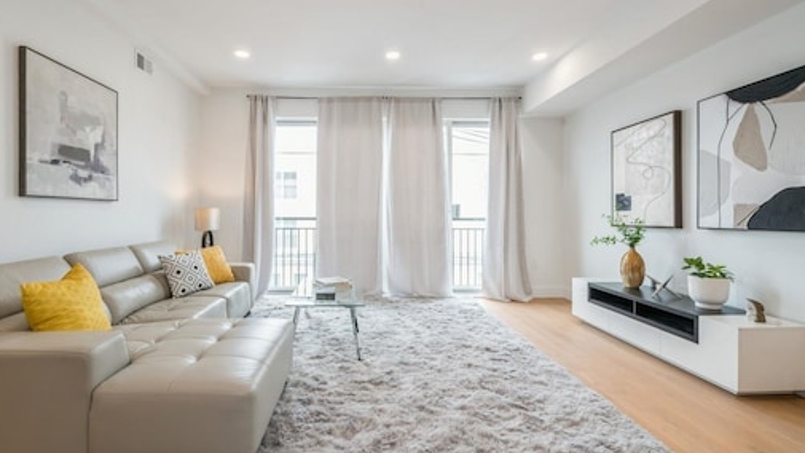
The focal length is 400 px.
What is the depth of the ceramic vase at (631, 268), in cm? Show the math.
Edge pixels: (632, 246), (632, 289)
Real size ≈ 37.3 cm
Size in pixels = 289 - 246 = 43 px
Depth = focal length × real size / size in pixels = 400 × 37.3 / 43 = 347.0 cm
